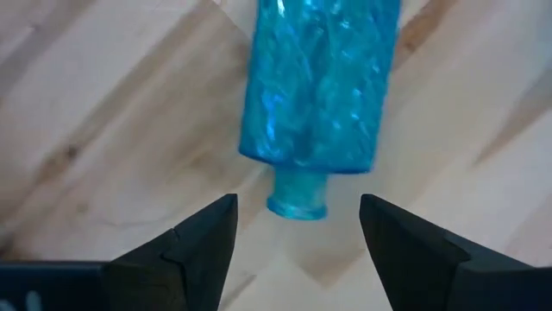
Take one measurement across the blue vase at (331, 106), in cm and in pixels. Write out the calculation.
Physical size ≈ 5.8 cm
Opposite edges: (246, 94), (380, 114)
Size in pixels = √((380 - 246)² + (114 - 94)²) = 135 px
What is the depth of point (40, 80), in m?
0.135
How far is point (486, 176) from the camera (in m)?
0.194
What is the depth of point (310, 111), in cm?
11.3
